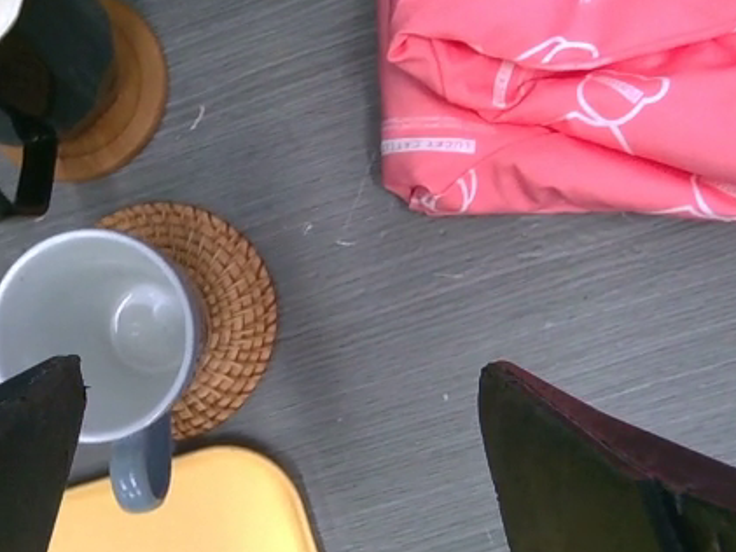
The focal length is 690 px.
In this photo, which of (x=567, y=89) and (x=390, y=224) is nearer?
(x=567, y=89)

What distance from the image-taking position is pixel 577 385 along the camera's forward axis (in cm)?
30.8

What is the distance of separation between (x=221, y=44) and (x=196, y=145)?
4.9 centimetres

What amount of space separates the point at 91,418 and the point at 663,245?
0.246 meters

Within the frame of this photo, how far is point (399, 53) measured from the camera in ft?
0.859

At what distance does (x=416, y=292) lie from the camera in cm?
30.9

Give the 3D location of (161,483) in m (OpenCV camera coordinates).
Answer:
(-0.075, 0.076, 0.243)

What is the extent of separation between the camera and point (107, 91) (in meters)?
0.282

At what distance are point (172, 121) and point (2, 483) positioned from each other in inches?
9.28

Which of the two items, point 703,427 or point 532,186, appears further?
point 703,427

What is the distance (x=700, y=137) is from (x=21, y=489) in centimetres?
24.6

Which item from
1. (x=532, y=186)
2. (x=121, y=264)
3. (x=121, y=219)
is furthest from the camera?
(x=121, y=219)

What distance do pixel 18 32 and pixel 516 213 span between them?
0.687 feet

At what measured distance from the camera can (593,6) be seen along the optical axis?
271 millimetres

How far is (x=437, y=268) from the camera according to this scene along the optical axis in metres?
0.310

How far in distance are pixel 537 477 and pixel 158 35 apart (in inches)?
10.84

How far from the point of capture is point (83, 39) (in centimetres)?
24.3

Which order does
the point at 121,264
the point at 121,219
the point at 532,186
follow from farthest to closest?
the point at 121,219 > the point at 532,186 > the point at 121,264

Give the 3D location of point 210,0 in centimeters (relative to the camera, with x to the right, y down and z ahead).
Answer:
(-7.3, -12.8, 31.5)

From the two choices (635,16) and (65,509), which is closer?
(635,16)

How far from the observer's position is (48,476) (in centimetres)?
12.2

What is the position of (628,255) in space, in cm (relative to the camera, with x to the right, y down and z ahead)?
(11.2, -0.9, 31.2)

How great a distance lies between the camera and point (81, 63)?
0.812 ft
